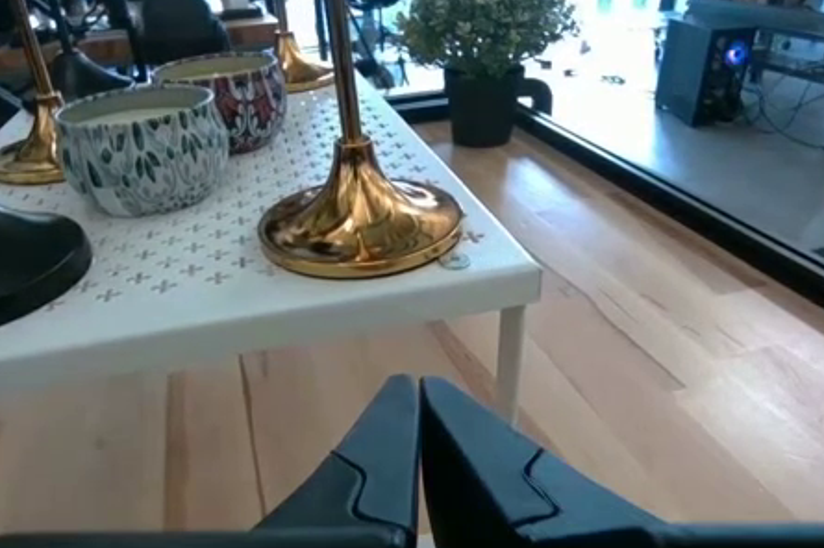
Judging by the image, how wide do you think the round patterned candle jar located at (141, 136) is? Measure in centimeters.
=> 5.5
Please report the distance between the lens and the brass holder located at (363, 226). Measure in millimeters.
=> 175
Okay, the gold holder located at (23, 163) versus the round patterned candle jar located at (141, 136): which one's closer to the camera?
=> round patterned candle jar
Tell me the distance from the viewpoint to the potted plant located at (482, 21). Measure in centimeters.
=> 55.6
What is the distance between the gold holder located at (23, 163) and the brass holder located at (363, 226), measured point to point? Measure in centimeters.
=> 17.5
